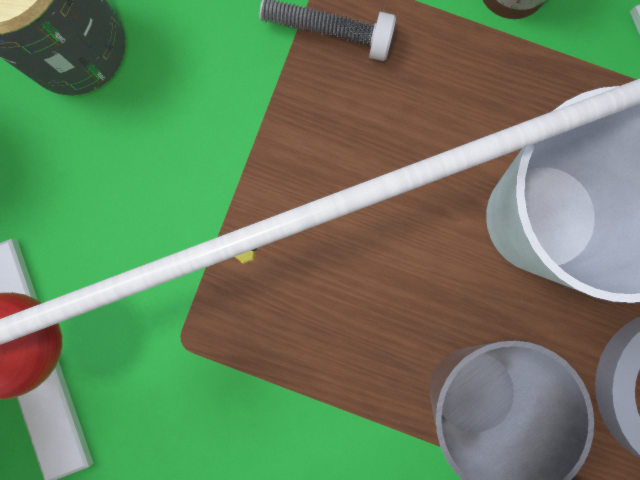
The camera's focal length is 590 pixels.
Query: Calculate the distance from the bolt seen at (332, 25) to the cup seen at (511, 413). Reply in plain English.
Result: 11.2 inches or so.
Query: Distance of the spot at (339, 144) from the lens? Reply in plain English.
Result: Close to 16.3 inches.
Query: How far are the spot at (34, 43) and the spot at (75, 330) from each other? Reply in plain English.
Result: I'd say 7.4 inches.
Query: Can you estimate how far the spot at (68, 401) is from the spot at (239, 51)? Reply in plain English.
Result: About 10.5 inches.
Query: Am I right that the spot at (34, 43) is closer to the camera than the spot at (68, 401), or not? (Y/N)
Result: Y
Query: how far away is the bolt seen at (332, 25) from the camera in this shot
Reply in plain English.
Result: 15.7 inches, roughly.
